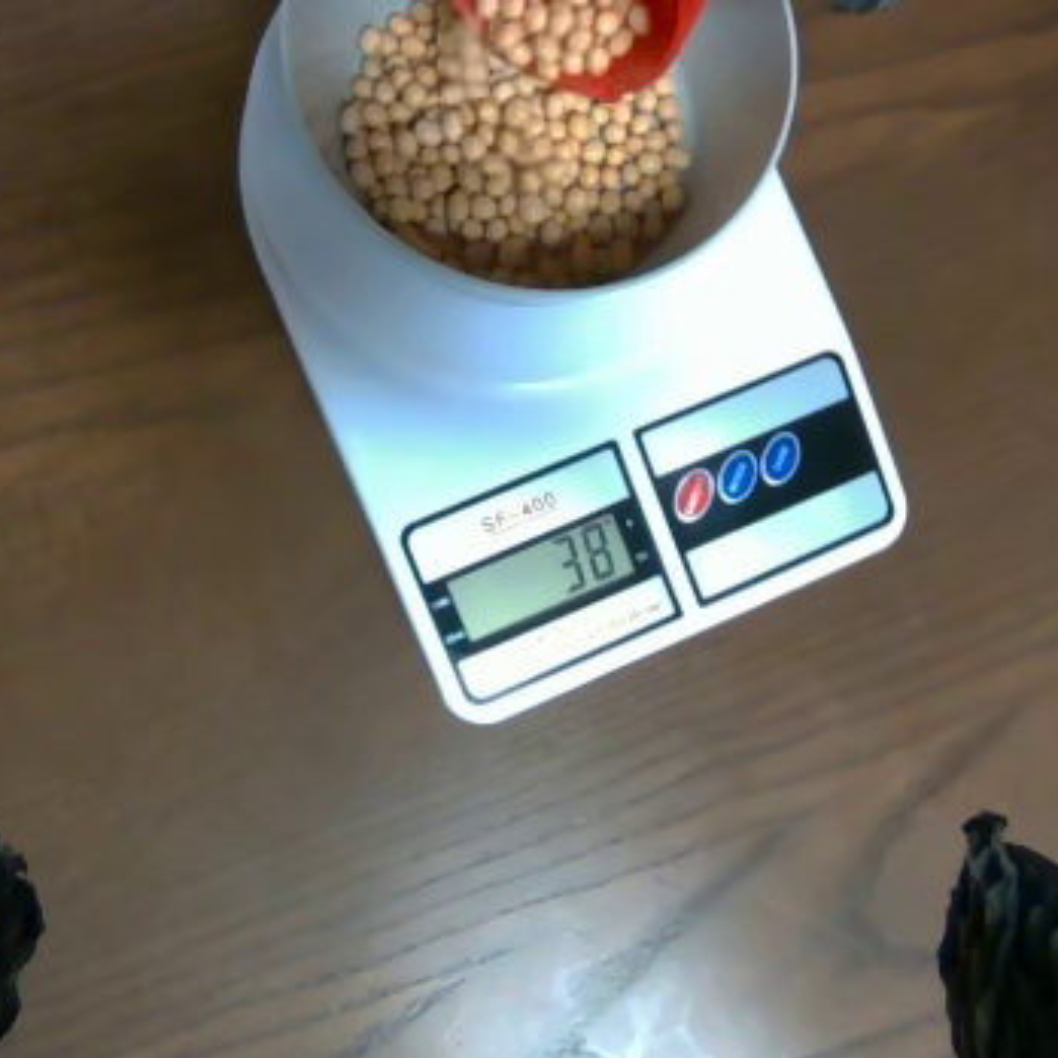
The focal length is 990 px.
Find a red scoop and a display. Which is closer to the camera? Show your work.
Red scoop: pixel (643, 65), depth ~ 21.8 cm
Display: pixel (573, 560), depth ~ 28.6 cm
Comparison: 21.8 < 28.6
Closer to the camera: red scoop
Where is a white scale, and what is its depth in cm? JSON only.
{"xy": [615, 500], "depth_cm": 28.6}
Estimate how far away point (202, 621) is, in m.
0.29
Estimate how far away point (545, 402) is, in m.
0.28
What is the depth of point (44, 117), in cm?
29.5
